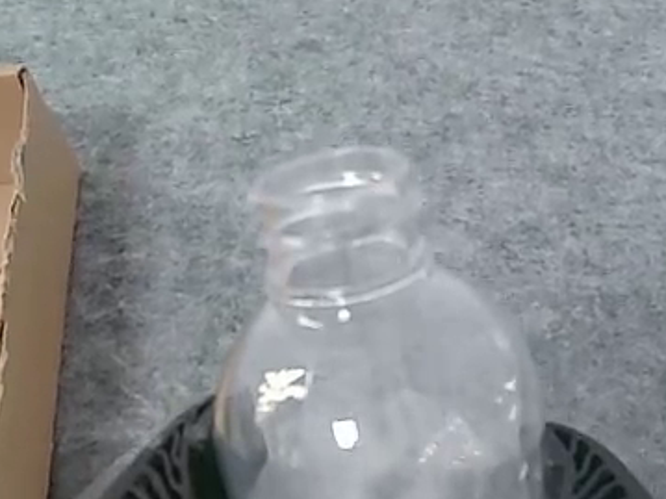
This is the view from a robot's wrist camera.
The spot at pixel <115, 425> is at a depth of 267 millimetres.
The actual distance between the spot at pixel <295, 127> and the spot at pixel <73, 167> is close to 84 millimetres.
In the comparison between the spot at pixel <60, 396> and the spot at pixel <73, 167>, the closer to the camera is the spot at pixel <60, 396>.
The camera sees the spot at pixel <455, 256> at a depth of 285 millimetres.
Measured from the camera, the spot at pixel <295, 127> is 328 millimetres away.
